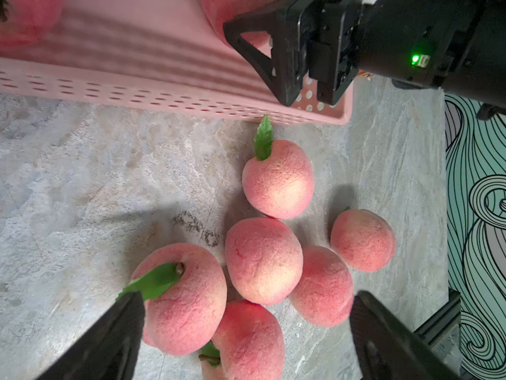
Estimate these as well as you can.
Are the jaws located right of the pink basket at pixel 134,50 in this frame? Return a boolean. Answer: True
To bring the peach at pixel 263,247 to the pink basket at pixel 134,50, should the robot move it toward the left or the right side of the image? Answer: Left.
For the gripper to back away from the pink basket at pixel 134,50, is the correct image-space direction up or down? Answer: Down.
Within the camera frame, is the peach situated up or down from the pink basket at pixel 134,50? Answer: Down.
